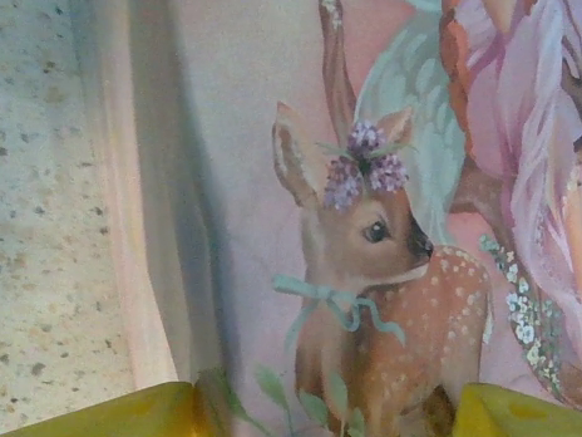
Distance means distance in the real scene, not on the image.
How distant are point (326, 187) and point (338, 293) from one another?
1.7 cm

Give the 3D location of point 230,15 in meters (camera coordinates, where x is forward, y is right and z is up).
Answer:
(0.072, -0.009, 0.029)

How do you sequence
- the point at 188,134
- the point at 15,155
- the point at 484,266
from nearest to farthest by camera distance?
the point at 188,134
the point at 484,266
the point at 15,155

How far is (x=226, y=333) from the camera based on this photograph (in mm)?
74

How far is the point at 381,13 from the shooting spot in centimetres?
8.5

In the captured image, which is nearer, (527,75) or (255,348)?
(255,348)

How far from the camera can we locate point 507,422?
0.071 metres

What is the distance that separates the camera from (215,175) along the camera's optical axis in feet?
0.232

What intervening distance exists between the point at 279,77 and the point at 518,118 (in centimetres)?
6.0

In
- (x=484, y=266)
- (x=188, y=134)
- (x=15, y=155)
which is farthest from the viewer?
(x=15, y=155)

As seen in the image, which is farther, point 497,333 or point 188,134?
point 497,333

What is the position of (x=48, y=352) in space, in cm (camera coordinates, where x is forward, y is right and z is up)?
(13.3, -6.5, -3.6)

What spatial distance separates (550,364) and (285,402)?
69 mm

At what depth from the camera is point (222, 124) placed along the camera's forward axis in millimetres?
71

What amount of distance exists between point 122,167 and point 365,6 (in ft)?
0.281

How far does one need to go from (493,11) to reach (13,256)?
13.0 centimetres

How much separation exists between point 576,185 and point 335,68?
7.7 cm

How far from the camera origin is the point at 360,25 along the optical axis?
0.082 m

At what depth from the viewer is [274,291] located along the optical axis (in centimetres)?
7.5

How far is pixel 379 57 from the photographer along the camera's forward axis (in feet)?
0.276

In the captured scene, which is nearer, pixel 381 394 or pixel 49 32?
pixel 381 394

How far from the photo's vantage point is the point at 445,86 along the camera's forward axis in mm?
92

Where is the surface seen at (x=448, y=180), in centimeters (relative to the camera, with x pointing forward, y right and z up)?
(9.2, 3.0, 0.7)
